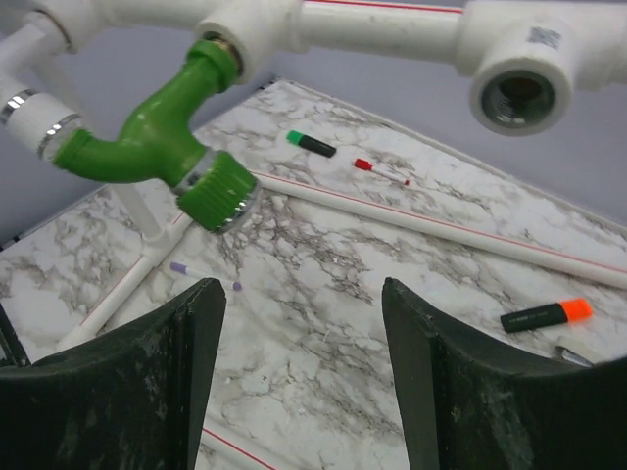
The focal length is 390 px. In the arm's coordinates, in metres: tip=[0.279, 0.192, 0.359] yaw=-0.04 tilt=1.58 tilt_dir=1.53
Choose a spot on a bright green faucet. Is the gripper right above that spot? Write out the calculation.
Bright green faucet: at (155, 146)
Where the gripper would land: (340, 465)
Gap right in the image ≈ -0.063 m
Gap up in the image ≈ 0.060 m
Image right, in the arm's axes = (cos(yaw), sin(yaw)) = (cos(-0.04), sin(-0.04)) = (0.999, -0.040)
Image up, in the arm's axes = (-sin(yaw), cos(yaw)) = (0.040, 0.999)
Move = gap right × image right + gap up × image up = -0.063 × (0.999, -0.040) + 0.060 × (0.040, 0.999) = (-0.061, 0.062) m
Target = tip + move = (0.279, 0.192) + (-0.061, 0.062) = (0.218, 0.254) m
Distance to move = √((-0.061)² + 0.062²) = 0.087 m
Lined up (within 0.02 m)? 0.087 ≥ 0.02, so no
